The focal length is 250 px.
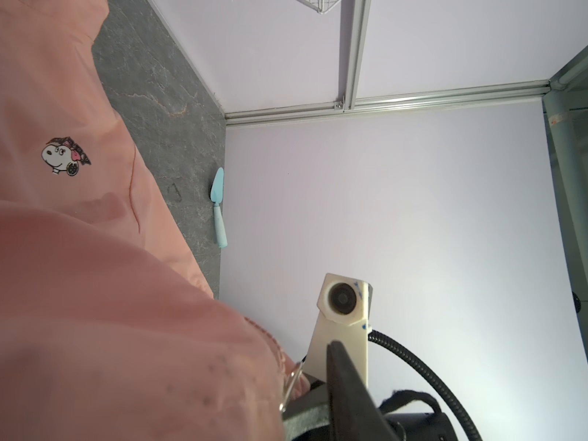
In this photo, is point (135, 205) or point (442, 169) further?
point (442, 169)

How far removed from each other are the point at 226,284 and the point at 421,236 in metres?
0.58

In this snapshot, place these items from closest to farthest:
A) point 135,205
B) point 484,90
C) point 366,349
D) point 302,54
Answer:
point 366,349
point 135,205
point 302,54
point 484,90

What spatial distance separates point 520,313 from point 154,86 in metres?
0.98

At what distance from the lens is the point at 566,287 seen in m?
0.65

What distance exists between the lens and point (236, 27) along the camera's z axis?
53.0cm

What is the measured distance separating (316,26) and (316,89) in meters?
0.19

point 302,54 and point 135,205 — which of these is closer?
point 135,205

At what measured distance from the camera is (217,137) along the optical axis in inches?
27.48

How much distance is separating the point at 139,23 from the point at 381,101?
24.86 inches

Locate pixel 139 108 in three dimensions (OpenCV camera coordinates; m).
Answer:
(-0.254, -0.172, 0.401)

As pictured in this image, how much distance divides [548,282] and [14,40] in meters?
1.05

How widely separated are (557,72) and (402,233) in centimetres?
58.8

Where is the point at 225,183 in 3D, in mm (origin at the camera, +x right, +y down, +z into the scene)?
(-221, -113, 796)

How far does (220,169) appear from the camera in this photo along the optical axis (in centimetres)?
66.3

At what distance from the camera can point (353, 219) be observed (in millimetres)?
738

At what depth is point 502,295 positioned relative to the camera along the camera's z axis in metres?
0.66

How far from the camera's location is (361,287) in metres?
0.17

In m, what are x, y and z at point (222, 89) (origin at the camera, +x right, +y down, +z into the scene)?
(-0.206, -0.352, 0.704)

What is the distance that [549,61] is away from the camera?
64.1 centimetres

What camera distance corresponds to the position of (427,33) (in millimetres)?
556

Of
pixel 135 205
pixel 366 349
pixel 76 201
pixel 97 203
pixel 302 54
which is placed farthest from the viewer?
pixel 302 54

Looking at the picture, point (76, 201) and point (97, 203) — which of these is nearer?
point (76, 201)
